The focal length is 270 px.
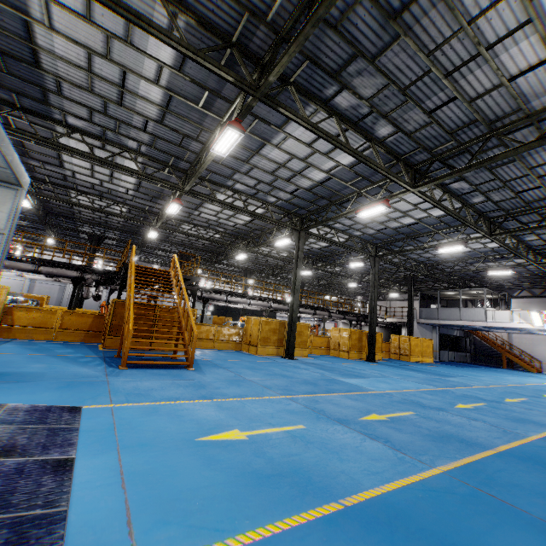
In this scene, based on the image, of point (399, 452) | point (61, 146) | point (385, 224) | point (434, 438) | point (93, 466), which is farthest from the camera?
point (385, 224)

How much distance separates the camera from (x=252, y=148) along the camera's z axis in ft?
38.8

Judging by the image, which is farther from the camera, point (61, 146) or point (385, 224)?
point (385, 224)

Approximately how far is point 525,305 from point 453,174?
31.1 meters

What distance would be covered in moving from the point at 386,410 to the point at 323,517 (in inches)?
196

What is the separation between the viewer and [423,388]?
10.9m

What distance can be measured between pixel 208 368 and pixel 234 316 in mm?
27197

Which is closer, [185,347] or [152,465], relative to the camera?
[152,465]

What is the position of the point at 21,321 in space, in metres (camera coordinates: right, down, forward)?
(-11.42, 2.19, 12.41)

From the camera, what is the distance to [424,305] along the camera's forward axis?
40562mm

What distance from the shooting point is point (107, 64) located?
849 centimetres

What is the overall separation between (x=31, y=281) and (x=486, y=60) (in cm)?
4444

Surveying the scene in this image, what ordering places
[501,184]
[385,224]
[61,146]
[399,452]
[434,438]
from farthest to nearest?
[385,224]
[501,184]
[61,146]
[434,438]
[399,452]

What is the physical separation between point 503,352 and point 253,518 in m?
37.9

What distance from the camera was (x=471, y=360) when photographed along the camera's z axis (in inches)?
1346

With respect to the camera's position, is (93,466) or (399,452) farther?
(399,452)

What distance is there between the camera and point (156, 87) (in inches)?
360

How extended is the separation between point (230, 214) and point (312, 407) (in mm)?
15266

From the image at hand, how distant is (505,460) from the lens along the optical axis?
4609mm

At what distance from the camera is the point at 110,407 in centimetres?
505

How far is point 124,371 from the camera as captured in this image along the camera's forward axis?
813cm

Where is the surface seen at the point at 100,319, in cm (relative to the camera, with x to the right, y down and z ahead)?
(-888, 239, 1404)

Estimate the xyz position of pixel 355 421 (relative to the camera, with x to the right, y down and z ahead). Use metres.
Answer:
(1.74, 3.15, 5.78)
